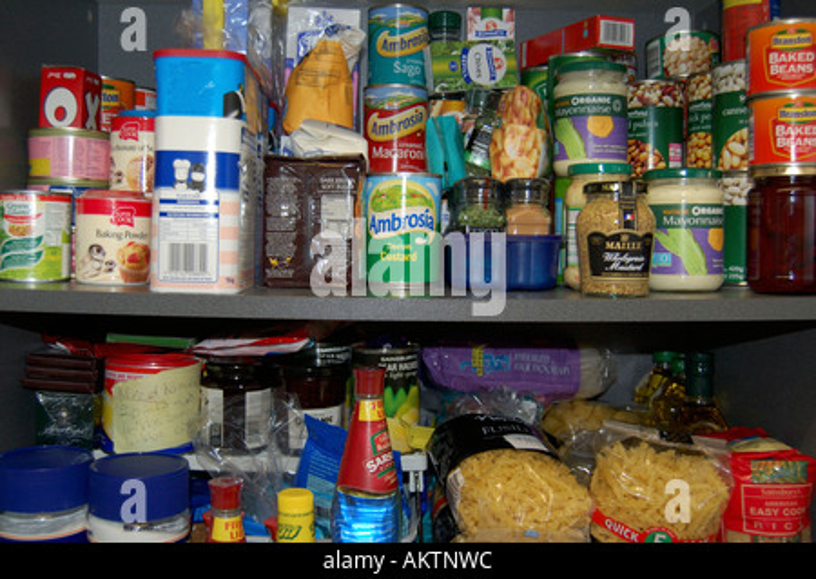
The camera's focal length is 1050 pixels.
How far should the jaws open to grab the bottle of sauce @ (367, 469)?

~52 mm

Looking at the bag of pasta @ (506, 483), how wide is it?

~117 mm

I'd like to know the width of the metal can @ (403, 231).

~66 mm

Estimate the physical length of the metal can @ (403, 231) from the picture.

~111 mm

